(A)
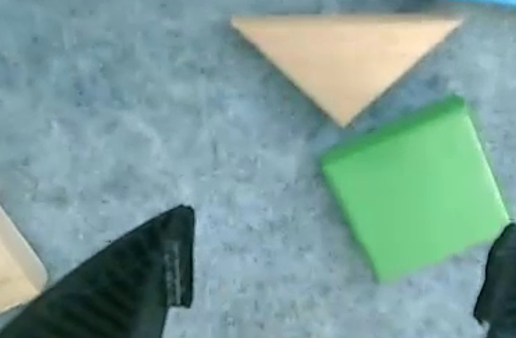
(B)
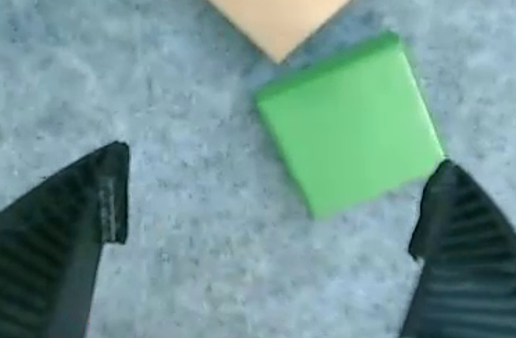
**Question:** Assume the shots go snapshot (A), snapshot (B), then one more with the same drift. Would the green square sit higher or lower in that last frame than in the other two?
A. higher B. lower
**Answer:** A

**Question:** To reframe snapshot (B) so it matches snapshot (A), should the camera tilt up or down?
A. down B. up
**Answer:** B

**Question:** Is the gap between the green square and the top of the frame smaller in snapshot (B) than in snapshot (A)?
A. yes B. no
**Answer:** A

